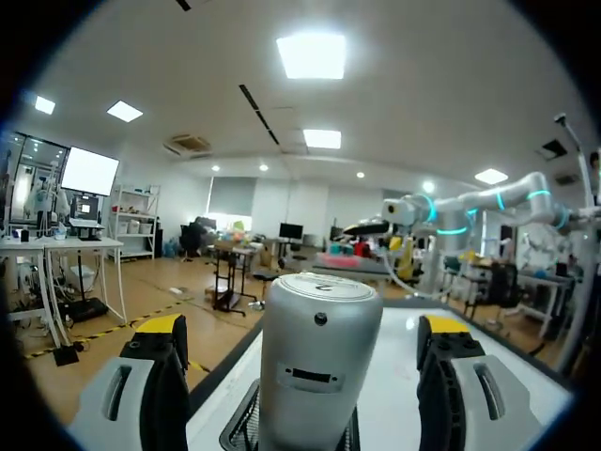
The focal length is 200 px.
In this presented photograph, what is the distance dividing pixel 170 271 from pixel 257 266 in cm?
172.4

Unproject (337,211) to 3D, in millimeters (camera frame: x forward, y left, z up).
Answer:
(4735, -780, 494)

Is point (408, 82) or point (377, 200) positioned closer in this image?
point (408, 82)

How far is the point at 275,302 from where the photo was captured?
6.7cm

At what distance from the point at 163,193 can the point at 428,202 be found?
5.211m

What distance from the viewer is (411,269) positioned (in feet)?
12.374

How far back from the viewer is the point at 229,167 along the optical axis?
4552 millimetres

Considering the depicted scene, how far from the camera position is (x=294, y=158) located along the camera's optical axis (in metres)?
3.956

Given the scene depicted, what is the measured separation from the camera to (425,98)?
1585 millimetres

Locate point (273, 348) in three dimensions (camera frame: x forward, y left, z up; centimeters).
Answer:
(6.4, 1.2, -4.3)

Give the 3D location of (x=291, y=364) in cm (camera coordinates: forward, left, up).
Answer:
(6.0, 0.5, -4.7)

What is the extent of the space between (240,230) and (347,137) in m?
2.265

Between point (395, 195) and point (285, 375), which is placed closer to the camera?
point (285, 375)

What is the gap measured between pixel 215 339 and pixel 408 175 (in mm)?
4568

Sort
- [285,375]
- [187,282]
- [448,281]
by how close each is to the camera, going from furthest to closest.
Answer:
1. [187,282]
2. [448,281]
3. [285,375]

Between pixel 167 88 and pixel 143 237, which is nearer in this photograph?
pixel 167 88

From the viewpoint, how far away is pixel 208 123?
8.713ft

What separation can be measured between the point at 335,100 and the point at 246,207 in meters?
3.584

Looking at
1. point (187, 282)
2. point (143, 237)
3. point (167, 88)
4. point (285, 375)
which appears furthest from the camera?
point (143, 237)

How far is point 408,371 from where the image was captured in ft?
0.823

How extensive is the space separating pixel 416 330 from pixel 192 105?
3268 mm

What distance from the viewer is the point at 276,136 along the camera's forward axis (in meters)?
3.221

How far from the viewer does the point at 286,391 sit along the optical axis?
0.194ft
